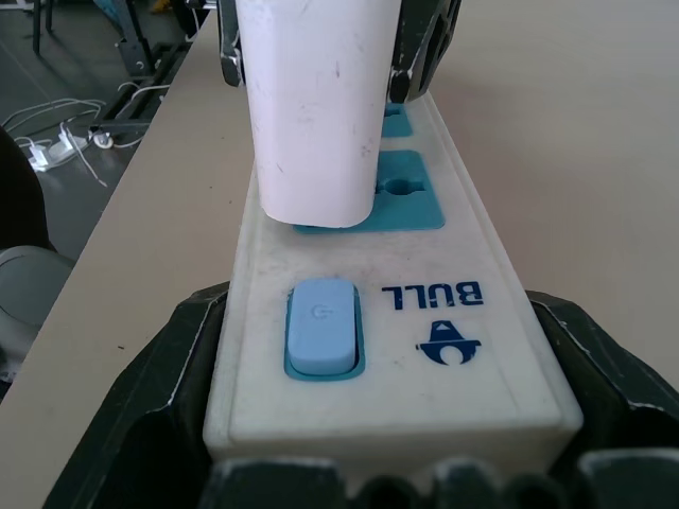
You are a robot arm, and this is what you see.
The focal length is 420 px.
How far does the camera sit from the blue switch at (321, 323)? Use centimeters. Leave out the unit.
6.7

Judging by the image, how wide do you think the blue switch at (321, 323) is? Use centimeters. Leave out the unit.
1.1

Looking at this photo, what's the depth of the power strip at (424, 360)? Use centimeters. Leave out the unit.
6.8

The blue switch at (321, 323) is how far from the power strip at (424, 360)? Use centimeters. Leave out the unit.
1.8

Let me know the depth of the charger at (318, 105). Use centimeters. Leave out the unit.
6.6

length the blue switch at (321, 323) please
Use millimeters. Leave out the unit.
17

